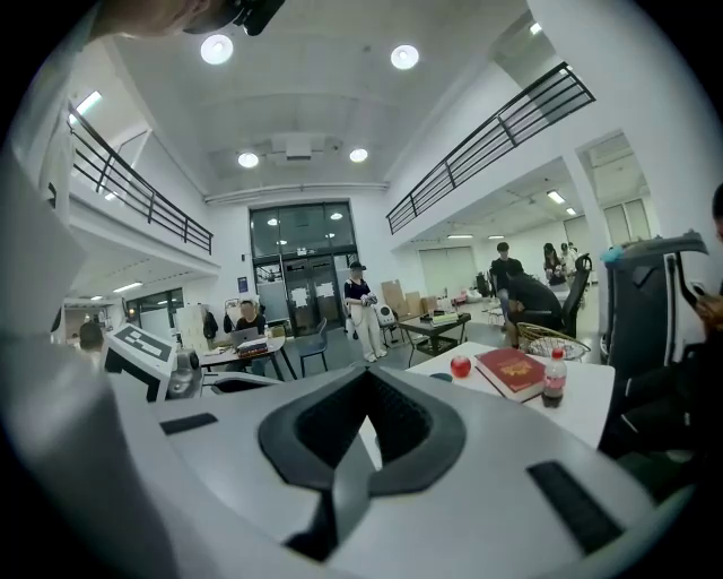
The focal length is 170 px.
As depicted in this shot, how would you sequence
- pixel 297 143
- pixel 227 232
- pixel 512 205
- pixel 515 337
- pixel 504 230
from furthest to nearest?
pixel 504 230 → pixel 227 232 → pixel 297 143 → pixel 512 205 → pixel 515 337

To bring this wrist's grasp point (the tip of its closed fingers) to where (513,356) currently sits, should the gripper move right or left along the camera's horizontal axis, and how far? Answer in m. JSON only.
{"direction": "right", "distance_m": 0.538}

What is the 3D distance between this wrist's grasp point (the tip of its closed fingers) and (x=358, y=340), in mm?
3996

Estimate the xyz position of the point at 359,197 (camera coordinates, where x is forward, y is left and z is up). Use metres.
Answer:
(5.859, 0.257, 3.255)

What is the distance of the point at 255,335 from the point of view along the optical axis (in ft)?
5.621

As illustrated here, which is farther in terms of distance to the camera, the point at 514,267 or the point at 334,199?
the point at 334,199

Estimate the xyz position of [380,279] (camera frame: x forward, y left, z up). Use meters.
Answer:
(5.867, -0.462, 0.207)

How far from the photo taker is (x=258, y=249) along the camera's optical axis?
4.993 m

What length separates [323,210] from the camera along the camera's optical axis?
5747 mm

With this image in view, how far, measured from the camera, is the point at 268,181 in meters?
4.619

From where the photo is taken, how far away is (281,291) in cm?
512.3

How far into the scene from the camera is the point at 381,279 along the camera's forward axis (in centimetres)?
588.1

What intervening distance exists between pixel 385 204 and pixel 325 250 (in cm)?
290.6

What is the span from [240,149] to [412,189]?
5045 millimetres

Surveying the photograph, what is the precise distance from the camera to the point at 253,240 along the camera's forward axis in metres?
4.966

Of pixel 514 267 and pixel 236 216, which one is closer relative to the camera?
pixel 514 267

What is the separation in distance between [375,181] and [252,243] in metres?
4.870

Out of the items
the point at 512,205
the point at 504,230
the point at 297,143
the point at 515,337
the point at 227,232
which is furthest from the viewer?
the point at 504,230

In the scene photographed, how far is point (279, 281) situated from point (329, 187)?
359.7 centimetres

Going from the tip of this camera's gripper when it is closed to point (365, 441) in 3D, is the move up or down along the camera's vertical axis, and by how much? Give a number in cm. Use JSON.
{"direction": "down", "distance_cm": 37.9}

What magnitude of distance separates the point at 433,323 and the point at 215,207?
23.089 ft

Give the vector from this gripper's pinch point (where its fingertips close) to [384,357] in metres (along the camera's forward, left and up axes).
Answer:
(2.612, -0.306, -1.152)

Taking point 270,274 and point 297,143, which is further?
point 270,274

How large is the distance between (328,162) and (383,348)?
5.559 m

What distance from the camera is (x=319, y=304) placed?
17.911 feet

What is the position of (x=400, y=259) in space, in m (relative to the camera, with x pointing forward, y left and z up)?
(6.160, -1.238, 0.969)

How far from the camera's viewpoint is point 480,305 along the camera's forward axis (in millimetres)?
5035
